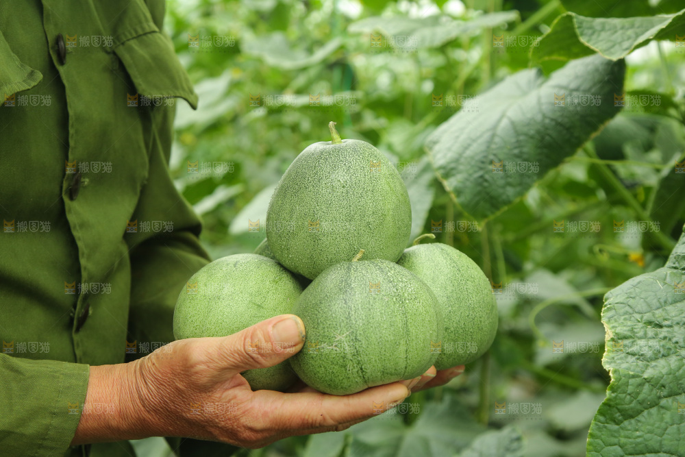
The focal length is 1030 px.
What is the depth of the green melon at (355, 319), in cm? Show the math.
Opposite edges: (293, 313), (437, 313)
True size ≈ 8.3 cm
Apparent size = 437 - 293 = 144 px
Distance from the camera = focal length * true size / apparent size = 1030 * 8.3 / 144 = 59.4 cm
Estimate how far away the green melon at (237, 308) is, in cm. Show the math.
Opposite edges: (252, 254), (252, 390)
True size ≈ 8.3 cm
Apparent size = 390 - 254 = 136 px
Distance from the camera = focal length * true size / apparent size = 1030 * 8.3 / 136 = 62.9 cm
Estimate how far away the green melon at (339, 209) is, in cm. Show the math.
Opposite edges: (267, 210), (411, 210)
True size ≈ 8.8 cm
Apparent size = 411 - 267 = 144 px
Distance from the camera = focal length * true size / apparent size = 1030 * 8.8 / 144 = 62.9 cm
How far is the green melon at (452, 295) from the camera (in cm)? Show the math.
Opposite edges: (428, 243), (471, 361)
True size ≈ 7.9 cm
Apparent size = sqrt((471 - 428)^2 + (361 - 243)^2) = 126 px
Distance from the camera = focal length * true size / apparent size = 1030 * 7.9 / 126 = 64.6 cm
